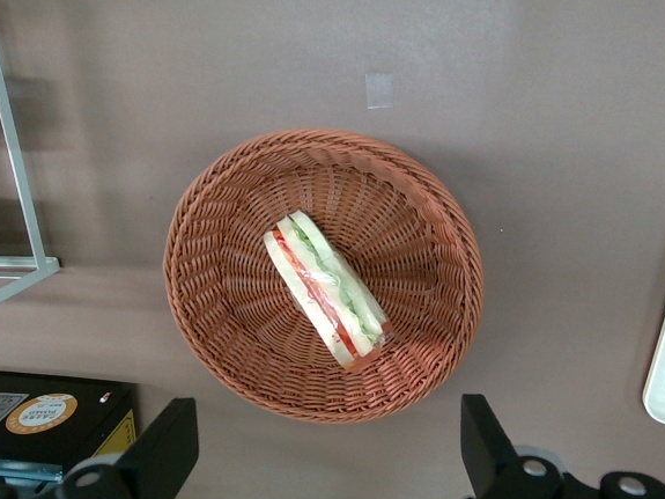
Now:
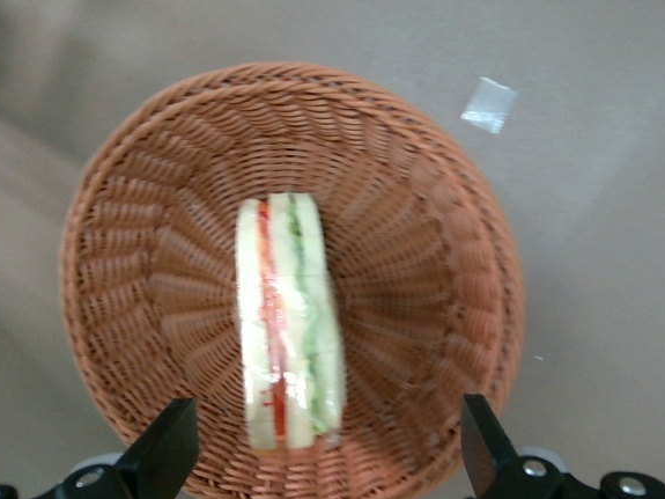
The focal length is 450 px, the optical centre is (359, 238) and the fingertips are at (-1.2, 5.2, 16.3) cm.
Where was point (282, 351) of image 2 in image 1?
[332, 310]
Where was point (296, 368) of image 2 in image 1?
[344, 314]
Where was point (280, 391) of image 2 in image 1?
[342, 331]
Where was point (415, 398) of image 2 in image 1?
[436, 296]
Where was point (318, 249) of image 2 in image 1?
[323, 241]
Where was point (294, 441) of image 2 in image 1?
[363, 352]
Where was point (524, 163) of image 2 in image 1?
[422, 115]
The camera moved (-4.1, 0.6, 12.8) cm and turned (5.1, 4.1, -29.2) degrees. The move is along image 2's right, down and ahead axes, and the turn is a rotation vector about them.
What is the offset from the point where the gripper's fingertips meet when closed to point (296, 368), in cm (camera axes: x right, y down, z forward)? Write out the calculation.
Match in image 1: (344, 314)
Lens distortion: small
Without the rotation = (344, 314) rotated by (-5.1, -4.1, 29.2) degrees = (266, 329)
Parallax in y = 329 - 368 = -39 px
Pixels from centre = 329 - 238 = 91 px
Depth = (focal length * move down - pixels from centre * move ahead) / parallax = (450 * 0.6 - 91 * 12.8) / (-39) = (270 - 1164.8) / (-39) = -894.8 / (-39) = 22.9 cm
Right of the camera = (x - centre x) * depth / focal length = (296 - 359) * 22.9 / 450 = -3.2 cm
Down from the camera = (y - centre y) * depth / focal length = (368 - 238) * 22.9 / 450 = 6.6 cm
From the fingertips = (right, down, depth) - fingertips = (-3.2, 6.6, 22.9) - (-1.2, 5.2, 16.3) = (-2.0, 1.4, 6.6) cm
If I closed now, would that point be between the fingertips? no
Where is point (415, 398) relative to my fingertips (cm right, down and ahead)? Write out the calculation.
Match in image 1: (436, 296)
Lens distortion: small
Without the rotation = (436, 296) rotated by (-5.1, -4.1, 29.2) degrees = (357, 358)
Parallax in x = 357 - 415 = -58 px
Pixels from centre = 357 - 359 = -2 px
Depth = (focal length * move right - pixels from centre * move ahead) / parallax = (450 * (-4.1) - (-2) * 12.8) / (-58) = (-1845 - (-25.6)) / (-58) = -1819.4 / (-58) = 31.4 cm
Right of the camera = (x - centre x) * depth / focal length = (415 - 359) * 31.4 / 450 = 3.9 cm
Down from the camera = (y - centre y) * depth / focal length = (398 - 238) * 31.4 / 450 = 11.2 cm
From the fingertips = (right, down, depth) - fingertips = (3.9, 11.2, 31.4) - (-1.2, 5.2, 16.3) = (5.1, 6.0, 15.1) cm
If I closed now, would that point be between the fingertips? no
